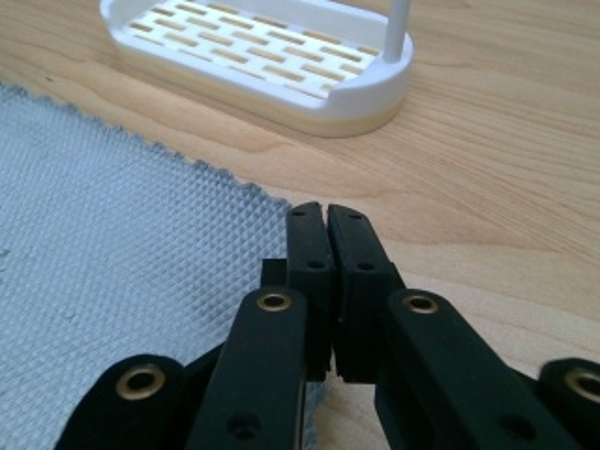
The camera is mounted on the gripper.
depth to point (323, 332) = 0.079 m.
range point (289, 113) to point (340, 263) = 0.110 m.
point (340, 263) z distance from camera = 0.082 m.
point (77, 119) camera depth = 0.186 m.
